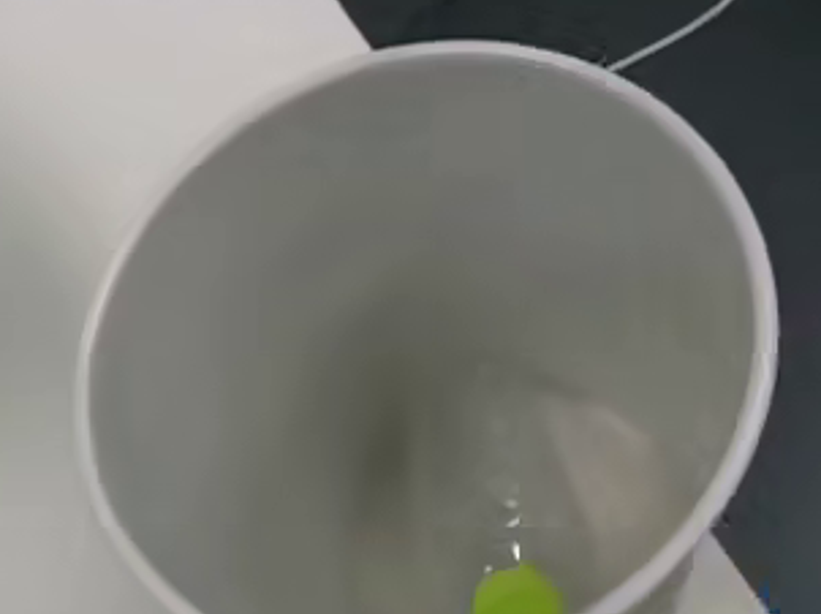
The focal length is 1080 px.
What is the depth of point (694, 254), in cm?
34.2
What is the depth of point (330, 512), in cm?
48.8
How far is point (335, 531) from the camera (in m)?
0.489
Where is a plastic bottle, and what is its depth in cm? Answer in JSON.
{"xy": [512, 585], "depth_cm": 48.2}
